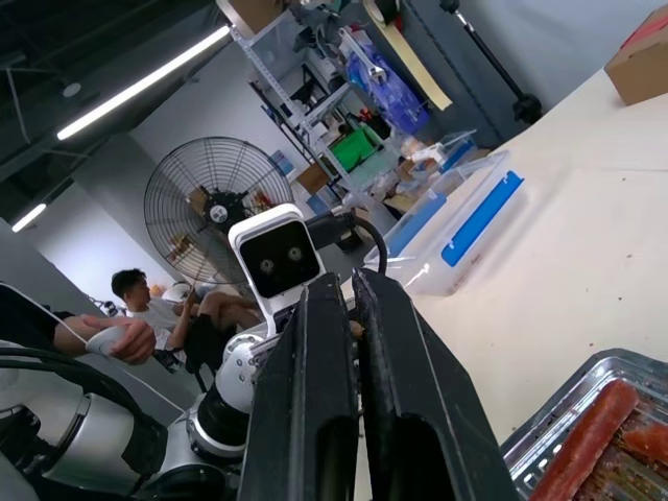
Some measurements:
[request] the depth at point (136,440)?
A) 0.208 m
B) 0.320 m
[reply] B) 0.320 m
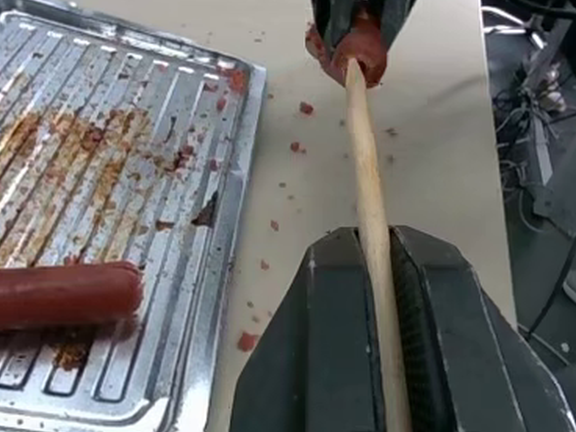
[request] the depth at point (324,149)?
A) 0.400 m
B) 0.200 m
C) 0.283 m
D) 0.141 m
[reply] C) 0.283 m
